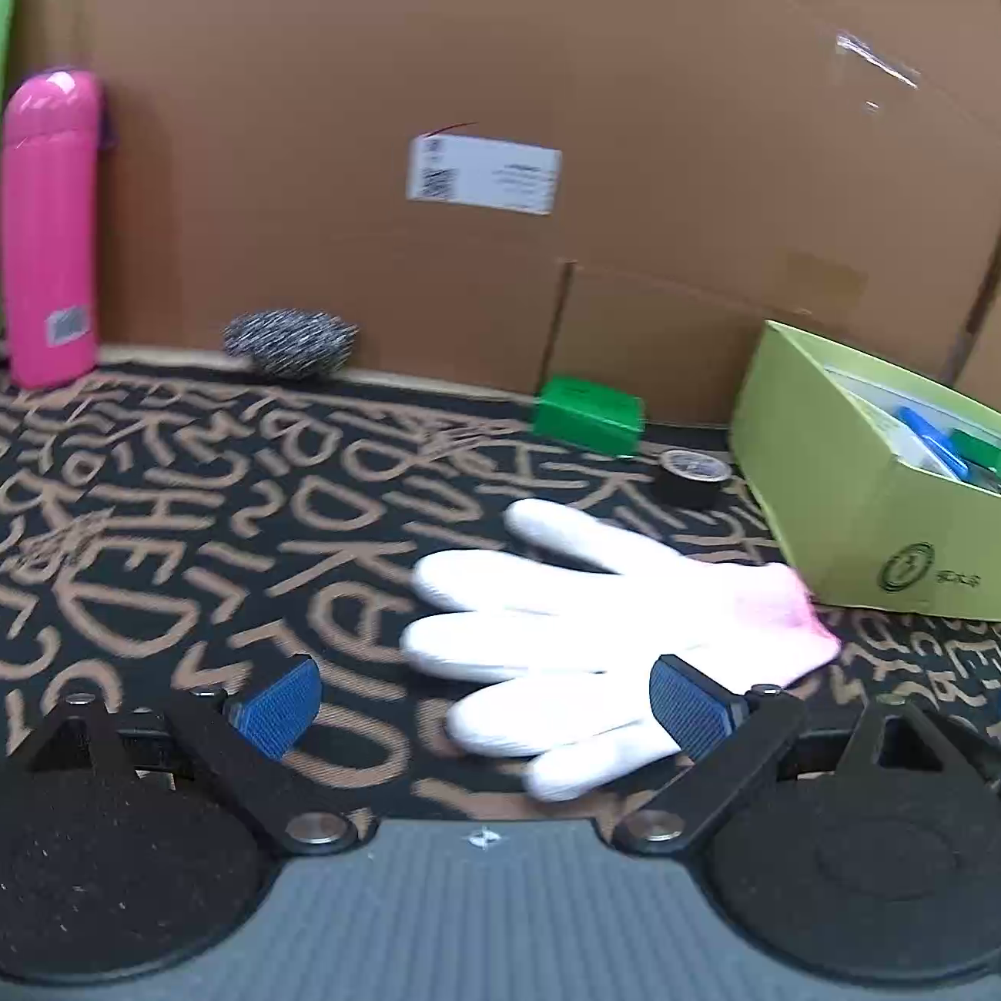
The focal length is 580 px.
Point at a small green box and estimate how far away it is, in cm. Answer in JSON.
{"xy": [587, 413], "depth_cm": 31.2}
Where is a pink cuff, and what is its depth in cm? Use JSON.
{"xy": [781, 604], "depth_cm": 21.5}
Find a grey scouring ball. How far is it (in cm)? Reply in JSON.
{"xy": [289, 343], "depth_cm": 30.8}
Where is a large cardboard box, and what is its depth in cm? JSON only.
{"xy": [568, 155], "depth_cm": 27.1}
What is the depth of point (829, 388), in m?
0.248
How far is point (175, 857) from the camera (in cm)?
4.9
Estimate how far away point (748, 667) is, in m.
0.195
